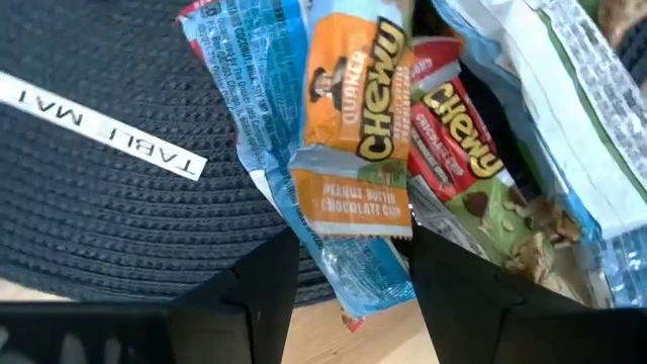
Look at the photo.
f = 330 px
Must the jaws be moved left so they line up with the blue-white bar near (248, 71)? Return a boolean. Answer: true
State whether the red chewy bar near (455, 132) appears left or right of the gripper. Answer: right
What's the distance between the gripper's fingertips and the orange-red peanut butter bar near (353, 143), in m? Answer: 0.042m
